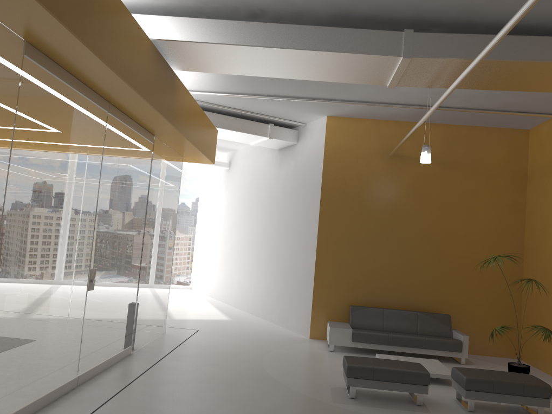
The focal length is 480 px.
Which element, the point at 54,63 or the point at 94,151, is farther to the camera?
the point at 94,151

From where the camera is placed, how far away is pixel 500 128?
9.62 metres

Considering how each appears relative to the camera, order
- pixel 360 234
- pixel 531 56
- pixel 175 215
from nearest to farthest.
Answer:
1. pixel 531 56
2. pixel 175 215
3. pixel 360 234

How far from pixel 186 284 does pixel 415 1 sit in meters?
13.3

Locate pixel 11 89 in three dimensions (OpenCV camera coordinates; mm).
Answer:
(-2113, -936, 3830)

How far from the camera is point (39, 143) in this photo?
4.31 m

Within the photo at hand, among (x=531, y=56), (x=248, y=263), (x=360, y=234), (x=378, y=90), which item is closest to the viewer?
(x=531, y=56)

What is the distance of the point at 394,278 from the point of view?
950 centimetres

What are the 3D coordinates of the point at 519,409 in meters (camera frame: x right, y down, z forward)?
(3.03, 2.53, 5.99)

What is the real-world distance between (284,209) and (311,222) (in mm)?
1326

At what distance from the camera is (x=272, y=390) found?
5.92 metres

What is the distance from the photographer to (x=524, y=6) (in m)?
3.72

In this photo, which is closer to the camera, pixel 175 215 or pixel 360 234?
pixel 175 215

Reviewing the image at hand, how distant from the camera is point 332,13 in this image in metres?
5.56

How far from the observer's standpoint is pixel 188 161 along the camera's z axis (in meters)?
9.59

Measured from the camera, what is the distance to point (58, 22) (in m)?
3.56

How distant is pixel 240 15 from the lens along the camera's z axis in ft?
19.0

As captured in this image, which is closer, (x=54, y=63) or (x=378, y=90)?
(x=54, y=63)

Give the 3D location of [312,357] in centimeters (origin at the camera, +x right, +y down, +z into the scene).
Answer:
(60, 247, 790)

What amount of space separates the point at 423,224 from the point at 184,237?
9.41 m

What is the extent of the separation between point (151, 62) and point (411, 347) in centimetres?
623

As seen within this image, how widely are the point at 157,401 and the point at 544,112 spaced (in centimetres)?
780

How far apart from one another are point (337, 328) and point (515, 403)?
329cm
